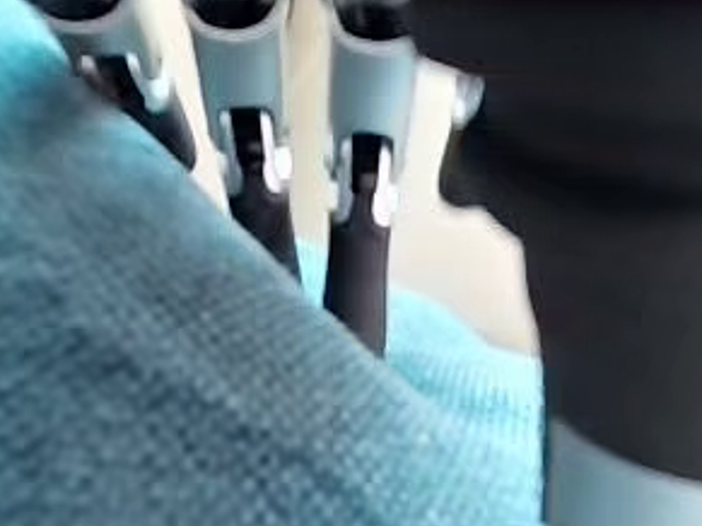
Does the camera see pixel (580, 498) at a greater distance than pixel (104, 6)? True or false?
false
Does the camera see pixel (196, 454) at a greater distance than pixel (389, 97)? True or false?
false
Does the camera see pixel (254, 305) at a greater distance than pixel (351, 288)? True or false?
false
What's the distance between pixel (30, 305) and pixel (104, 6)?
The Euclidean distance from pixel (30, 305) to pixel (104, 6) measures 49 millimeters.
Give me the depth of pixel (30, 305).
The camera is separated from pixel (30, 305) by 98 millimeters.
